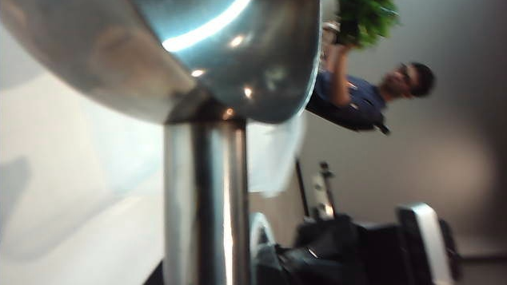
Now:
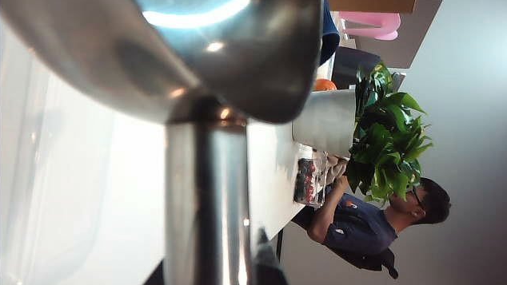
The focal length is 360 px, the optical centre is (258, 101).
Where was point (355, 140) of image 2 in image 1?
[339, 3]
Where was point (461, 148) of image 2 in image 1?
out of view
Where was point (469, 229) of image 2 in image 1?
[451, 60]
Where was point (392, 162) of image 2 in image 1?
[372, 11]
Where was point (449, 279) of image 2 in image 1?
[442, 106]
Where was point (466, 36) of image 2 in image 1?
out of view
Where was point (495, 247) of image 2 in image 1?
[477, 67]
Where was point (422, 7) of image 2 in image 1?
out of view
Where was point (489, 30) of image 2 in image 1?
out of view
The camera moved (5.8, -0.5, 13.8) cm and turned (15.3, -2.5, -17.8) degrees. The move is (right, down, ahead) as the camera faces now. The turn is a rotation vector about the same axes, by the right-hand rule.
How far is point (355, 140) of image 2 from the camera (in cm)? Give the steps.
In image 1: (339, 3)
Lens distortion: small
Without the rotation = (339, 3) rotated by (-15.3, 2.5, 17.8) degrees = (364, 131)
Parallax in x = 364 - 355 = 9 px, too small to triangulate
Estimated depth ≈ 70.8 cm
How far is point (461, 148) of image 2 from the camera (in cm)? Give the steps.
In image 1: out of view, so can't triangulate
Estimated depth ≈ 311.4 cm
